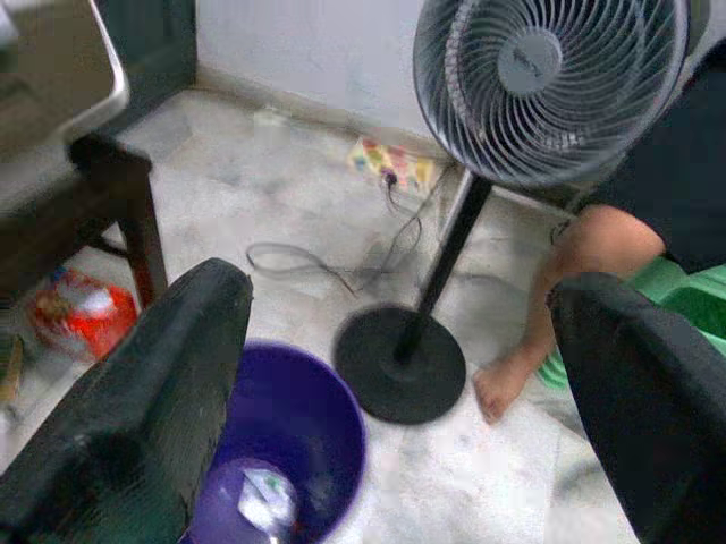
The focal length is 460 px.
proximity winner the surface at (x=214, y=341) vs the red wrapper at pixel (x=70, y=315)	the surface at (x=214, y=341)
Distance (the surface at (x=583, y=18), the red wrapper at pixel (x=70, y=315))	34 inches
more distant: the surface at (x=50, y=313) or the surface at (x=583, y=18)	the surface at (x=50, y=313)
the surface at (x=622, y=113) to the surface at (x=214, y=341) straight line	19 inches
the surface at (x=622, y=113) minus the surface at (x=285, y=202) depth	-33 inches
